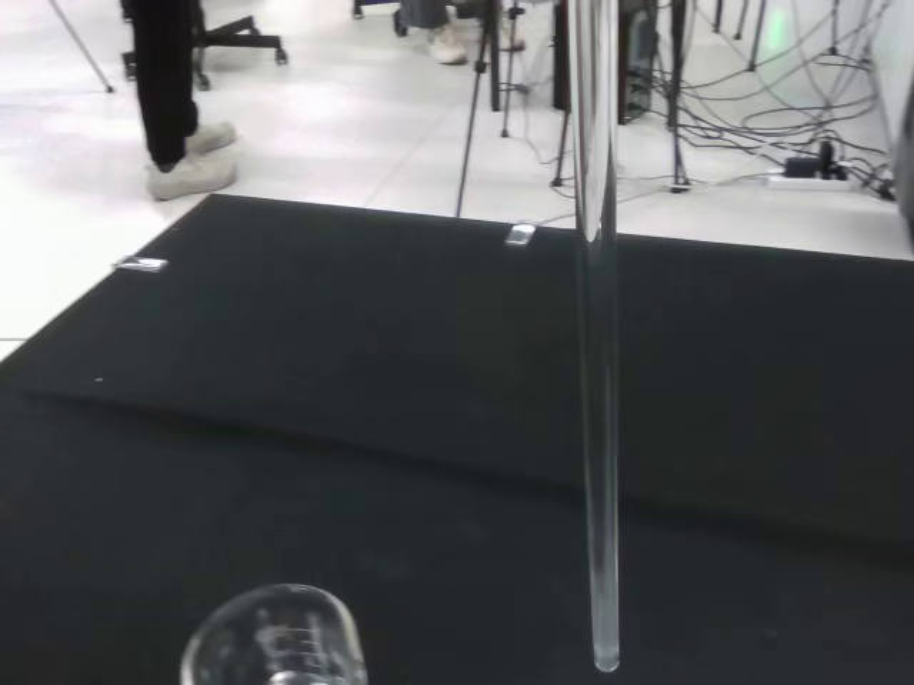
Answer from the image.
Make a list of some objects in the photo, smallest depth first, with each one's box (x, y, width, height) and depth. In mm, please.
1. white power strip: [768, 176, 85, 17]; 2515 mm
2. black tripod: [668, 0, 23, 193]; 2519 mm
3. black power adapter: [784, 141, 63, 40]; 2527 mm
4. beige shoe: [147, 156, 90, 45]; 2671 mm
5. beige shoe: [186, 123, 51, 33]; 2832 mm
6. beige shoe: [500, 11, 26, 40]; 3341 mm
7. beige shoe: [428, 23, 39, 43]; 3439 mm
8. black office chair: [121, 0, 167, 91]; 3876 mm

